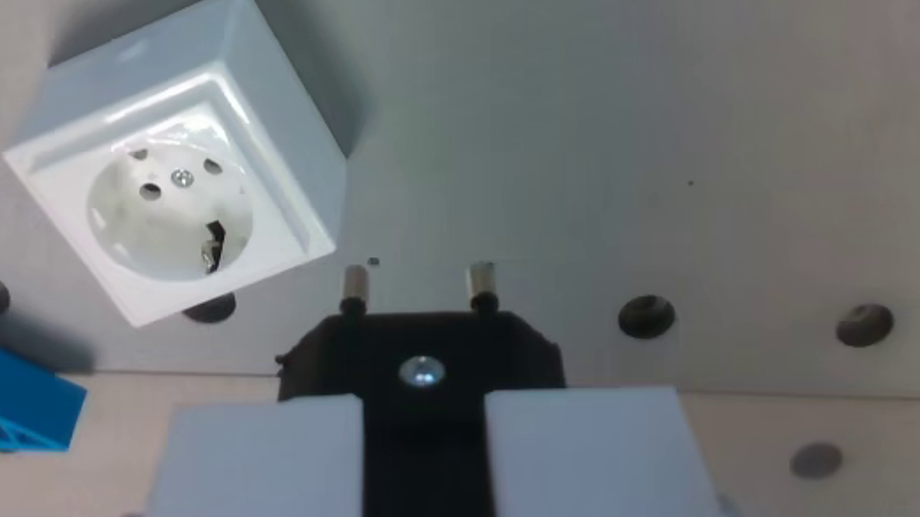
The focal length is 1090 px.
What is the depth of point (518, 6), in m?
0.290
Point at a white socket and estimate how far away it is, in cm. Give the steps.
Pixel: (175, 149)
Endpoints: (54, 220), (312, 106)
Size in pixels = √((312 − 54)² + (220 − 106)²) = 282 px
Physical size ≈ 7.3 cm
Distance = focal length × physical size / size in pixels = 1090 × 7.3 / 282 = 28.2 cm
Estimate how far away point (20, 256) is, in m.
0.332
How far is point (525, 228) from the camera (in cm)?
32.7
